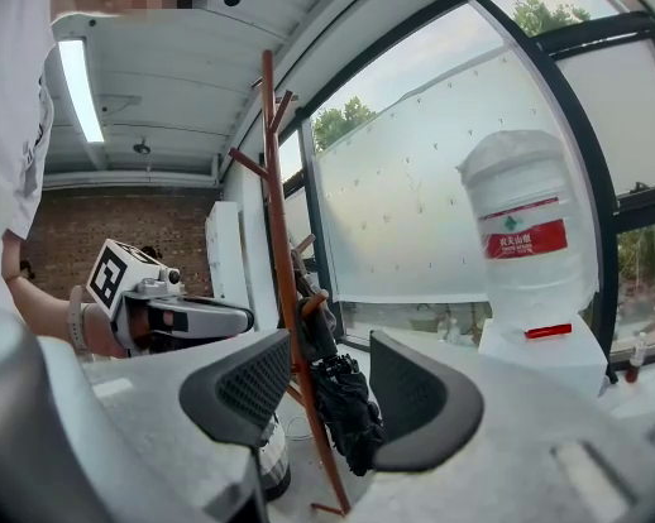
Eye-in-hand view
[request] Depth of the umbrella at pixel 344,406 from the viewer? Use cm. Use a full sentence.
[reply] The umbrella at pixel 344,406 appears at a camera distance of 30.9 cm.
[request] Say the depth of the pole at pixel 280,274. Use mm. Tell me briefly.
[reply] The pole at pixel 280,274 sits 357 mm from the camera.
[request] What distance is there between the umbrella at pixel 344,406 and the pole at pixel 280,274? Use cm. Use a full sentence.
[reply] The direct distance between the umbrella at pixel 344,406 and the pole at pixel 280,274 works out to 27.0 cm.
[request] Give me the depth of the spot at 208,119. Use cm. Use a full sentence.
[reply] Measured from the camera, the spot at 208,119 is 166.0 cm away.
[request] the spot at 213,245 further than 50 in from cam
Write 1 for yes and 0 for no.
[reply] 1
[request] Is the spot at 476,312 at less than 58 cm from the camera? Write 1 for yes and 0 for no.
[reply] 0
